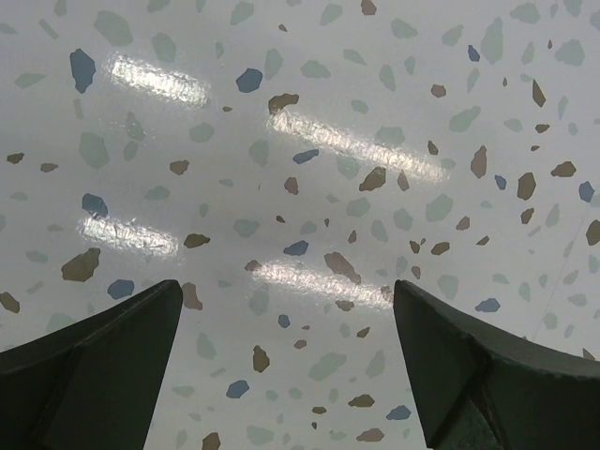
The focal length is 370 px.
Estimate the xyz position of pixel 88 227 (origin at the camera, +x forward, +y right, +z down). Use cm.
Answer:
(20.9, -12.5, 0.0)

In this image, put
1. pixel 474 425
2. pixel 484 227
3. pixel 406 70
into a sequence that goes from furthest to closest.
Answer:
pixel 484 227
pixel 406 70
pixel 474 425

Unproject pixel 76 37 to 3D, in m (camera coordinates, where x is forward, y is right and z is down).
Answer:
(0.191, -0.121, -0.100)

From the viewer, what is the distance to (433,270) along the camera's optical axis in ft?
0.82

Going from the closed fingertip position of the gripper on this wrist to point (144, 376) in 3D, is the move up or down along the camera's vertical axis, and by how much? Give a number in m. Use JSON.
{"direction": "down", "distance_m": 0.022}

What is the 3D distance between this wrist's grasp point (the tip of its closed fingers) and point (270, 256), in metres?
0.08

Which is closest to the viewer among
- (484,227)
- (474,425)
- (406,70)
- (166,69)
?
(474,425)

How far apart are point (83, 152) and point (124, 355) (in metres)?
0.15

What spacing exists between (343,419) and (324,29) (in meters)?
0.26

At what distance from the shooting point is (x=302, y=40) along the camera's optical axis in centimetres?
20.9

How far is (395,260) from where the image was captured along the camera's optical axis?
0.801 feet

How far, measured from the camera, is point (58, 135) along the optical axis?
0.20 m

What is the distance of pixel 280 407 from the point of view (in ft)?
0.82

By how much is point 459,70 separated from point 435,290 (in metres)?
0.14

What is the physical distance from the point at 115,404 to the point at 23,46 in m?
0.19

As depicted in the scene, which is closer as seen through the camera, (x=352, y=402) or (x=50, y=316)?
(x=50, y=316)

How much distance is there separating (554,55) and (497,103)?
4.9 centimetres

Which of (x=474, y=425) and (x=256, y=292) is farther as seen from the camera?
(x=256, y=292)

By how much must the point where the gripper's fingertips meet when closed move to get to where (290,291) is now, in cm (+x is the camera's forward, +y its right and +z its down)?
(8.8, -0.2, 1.6)

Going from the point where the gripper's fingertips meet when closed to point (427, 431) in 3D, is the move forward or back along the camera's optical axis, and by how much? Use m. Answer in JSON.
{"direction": "back", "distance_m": 0.038}

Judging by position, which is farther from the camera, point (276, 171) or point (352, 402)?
point (352, 402)

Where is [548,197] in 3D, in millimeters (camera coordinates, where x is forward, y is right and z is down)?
(254, 171, -22)

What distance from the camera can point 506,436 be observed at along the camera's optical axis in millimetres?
68

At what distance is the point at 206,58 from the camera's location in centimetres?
20.3

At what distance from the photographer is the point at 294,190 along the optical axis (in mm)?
224

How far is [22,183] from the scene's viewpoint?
7.85 inches

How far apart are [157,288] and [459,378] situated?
10.2cm
